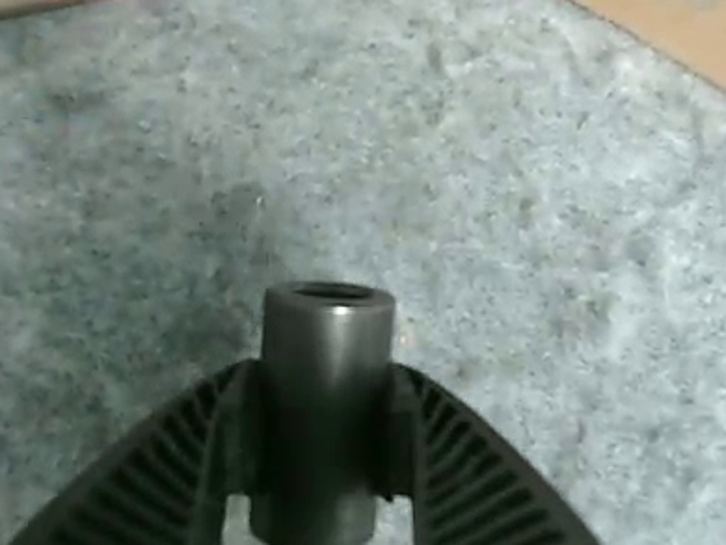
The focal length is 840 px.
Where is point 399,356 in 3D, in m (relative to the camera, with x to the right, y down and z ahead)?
(0.007, 0.017, 0.169)

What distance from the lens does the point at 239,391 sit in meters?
0.116

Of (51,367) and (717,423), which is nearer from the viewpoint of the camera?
(51,367)

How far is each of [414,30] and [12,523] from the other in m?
0.136

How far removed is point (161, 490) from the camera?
3.81 inches

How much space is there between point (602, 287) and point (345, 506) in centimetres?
9.3

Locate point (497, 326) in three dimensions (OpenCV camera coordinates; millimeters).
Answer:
(29, 11, 180)

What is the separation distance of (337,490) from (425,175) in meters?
0.088

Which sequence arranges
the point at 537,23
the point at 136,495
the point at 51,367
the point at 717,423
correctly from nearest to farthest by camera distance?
the point at 136,495, the point at 51,367, the point at 717,423, the point at 537,23

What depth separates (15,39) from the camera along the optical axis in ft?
0.580

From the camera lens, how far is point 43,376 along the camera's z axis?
15.6 centimetres

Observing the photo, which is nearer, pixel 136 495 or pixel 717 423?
pixel 136 495

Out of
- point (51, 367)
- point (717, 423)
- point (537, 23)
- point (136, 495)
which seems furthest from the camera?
point (537, 23)

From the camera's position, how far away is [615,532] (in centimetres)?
17.1

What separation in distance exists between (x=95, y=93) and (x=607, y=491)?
0.442 feet

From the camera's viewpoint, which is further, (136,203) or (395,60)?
(395,60)

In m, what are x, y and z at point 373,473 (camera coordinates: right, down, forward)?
(0.001, 0.029, 0.123)

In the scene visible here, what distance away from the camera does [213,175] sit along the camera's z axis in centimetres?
17.7

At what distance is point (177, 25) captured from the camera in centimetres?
18.7

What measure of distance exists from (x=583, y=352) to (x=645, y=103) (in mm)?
70

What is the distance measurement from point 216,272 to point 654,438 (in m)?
0.098

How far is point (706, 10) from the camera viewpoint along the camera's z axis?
0.198 meters

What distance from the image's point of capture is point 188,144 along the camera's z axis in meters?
0.178
